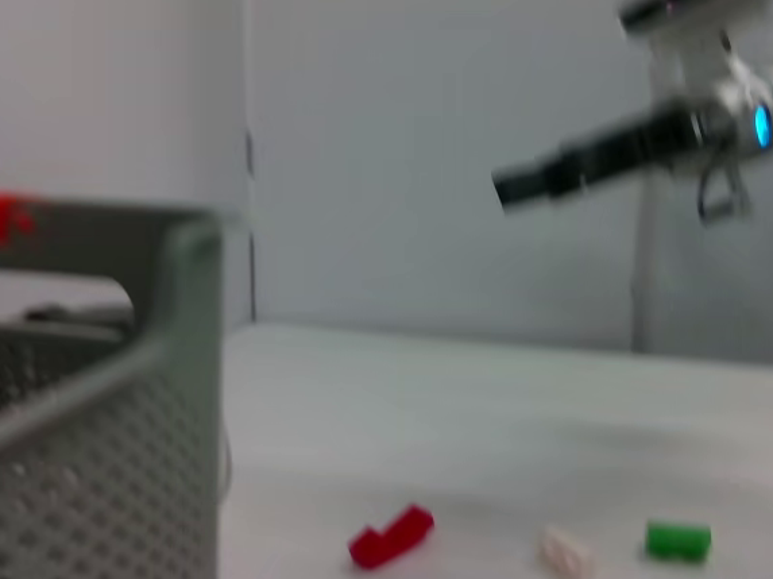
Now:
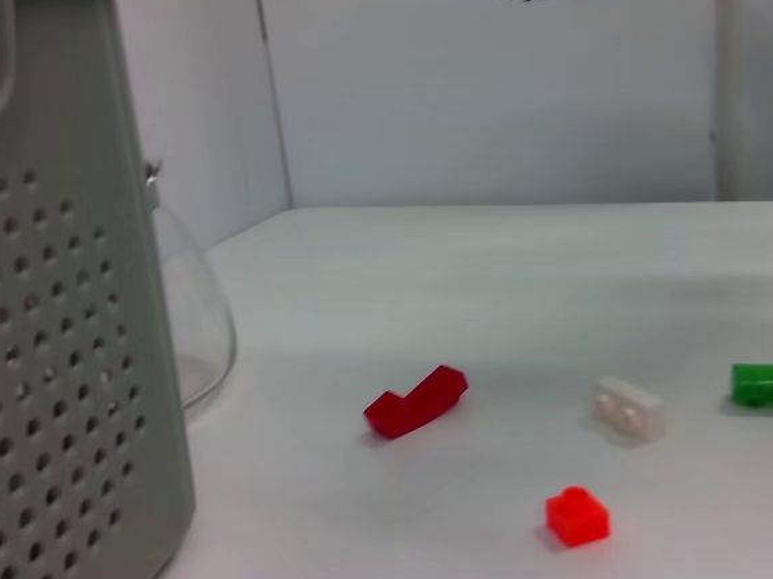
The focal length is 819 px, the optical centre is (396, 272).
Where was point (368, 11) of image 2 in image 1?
[345, 153]
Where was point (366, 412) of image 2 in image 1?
[349, 546]
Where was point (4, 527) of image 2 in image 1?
out of view
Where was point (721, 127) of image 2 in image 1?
[639, 285]
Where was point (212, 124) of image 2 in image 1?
hidden
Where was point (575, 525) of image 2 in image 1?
out of view
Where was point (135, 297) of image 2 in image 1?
[207, 463]
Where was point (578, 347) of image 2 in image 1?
[522, 490]
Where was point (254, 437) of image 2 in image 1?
[253, 561]
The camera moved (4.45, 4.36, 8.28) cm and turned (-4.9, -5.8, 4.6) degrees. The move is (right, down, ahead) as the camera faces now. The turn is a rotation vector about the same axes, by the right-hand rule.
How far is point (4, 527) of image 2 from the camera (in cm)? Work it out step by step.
In image 1: out of view, so can't triangulate
Depth by eye ≈ 20.2 cm
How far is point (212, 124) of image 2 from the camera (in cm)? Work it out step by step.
In image 1: hidden, so can't triangulate
Depth by eye ≈ 70.5 cm
